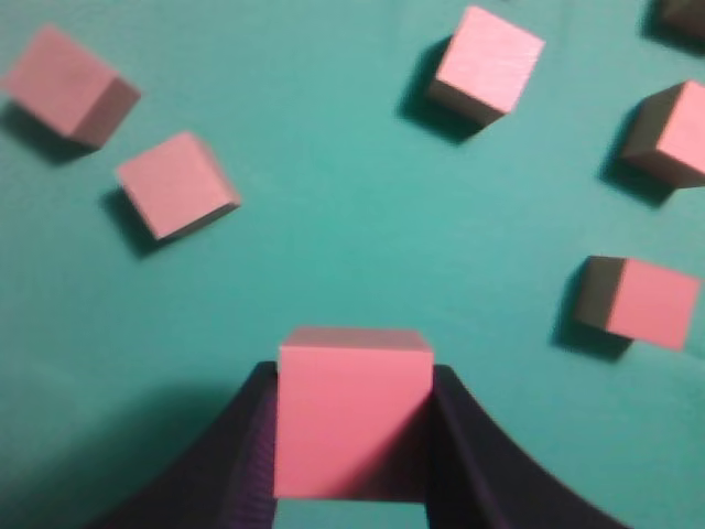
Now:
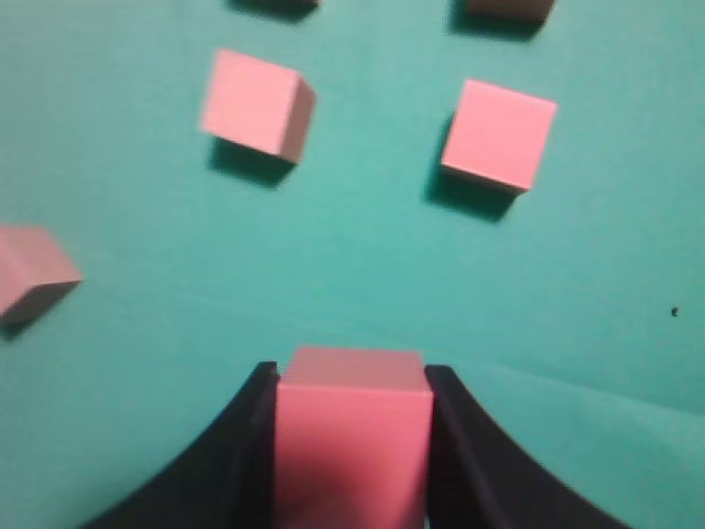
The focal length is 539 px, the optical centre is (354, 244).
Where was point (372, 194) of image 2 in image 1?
[547, 160]
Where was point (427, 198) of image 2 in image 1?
[597, 173]
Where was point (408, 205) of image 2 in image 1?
[578, 176]
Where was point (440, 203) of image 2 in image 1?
[607, 178]
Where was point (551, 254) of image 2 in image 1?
[689, 238]
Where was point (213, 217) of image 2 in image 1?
[386, 158]
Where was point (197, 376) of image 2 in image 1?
[343, 314]
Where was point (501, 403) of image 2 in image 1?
[626, 366]
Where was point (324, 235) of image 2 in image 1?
[494, 192]
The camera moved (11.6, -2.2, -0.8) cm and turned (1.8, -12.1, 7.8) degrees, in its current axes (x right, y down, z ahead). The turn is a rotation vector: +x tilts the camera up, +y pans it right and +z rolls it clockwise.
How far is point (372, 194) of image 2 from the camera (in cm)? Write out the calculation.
Match in image 1: (547, 160)
Lens distortion: small
Corrected for the turn = (547, 160) rotated by (-1.8, 12.1, -7.8) degrees = (672, 133)
Disparity in x = 672 − 372 = 300 px
Pixels from centre = 672 − 354 = 318 px
Depth = (focal length × move right − pixels from centre × move ahead) ÷ disparity = (539 × 11.6 − 318 × (-0.8)) ÷ 300 = (6252.4 − (-254.4)) ÷ 300 = 6506.8 ÷ 300 = 21.7 cm
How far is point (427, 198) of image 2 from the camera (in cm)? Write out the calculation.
Match in image 1: (597, 173)
Lens distortion: small
Corrected for the turn = (597, 173) rotated by (-1.8, 12.1, -7.8) degrees = (736, 137)
Disparity in x = 736 − 427 = 309 px
Pixels from centre = 736 − 354 = 382 px
Depth = (focal length × move right − pixels from centre × move ahead) ÷ disparity = (539 × 11.6 − 382 × (-0.8)) ÷ 309 = (6252.4 − (-305.6)) ÷ 309 = 6558 ÷ 309 = 21.2 cm
